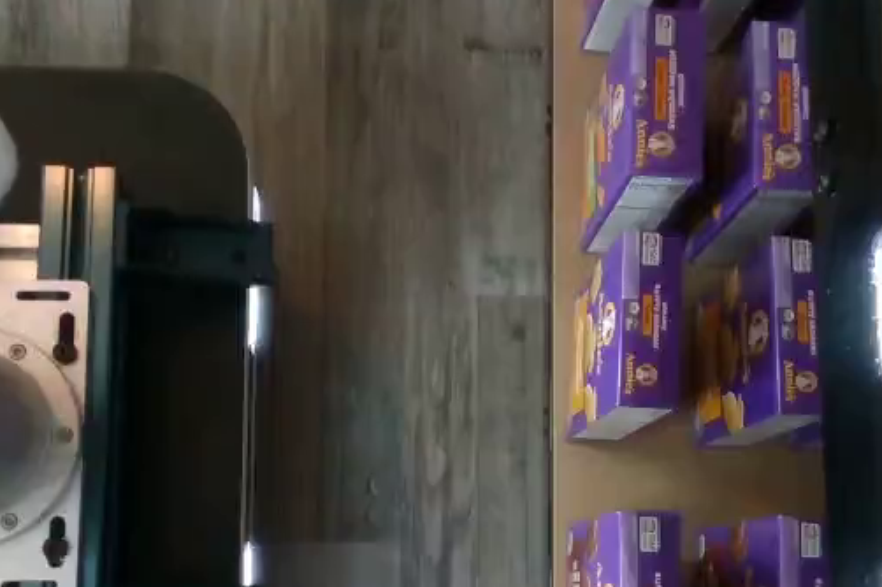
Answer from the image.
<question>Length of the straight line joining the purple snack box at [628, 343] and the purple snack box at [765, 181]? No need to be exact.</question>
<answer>17 centimeters</answer>
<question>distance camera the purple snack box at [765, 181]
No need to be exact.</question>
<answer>81 centimeters</answer>
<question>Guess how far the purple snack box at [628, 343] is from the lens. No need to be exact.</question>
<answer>79 centimeters</answer>
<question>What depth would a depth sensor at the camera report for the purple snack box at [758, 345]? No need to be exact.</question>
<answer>83 centimeters</answer>
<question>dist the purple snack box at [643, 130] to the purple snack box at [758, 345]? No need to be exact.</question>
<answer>19 centimeters</answer>
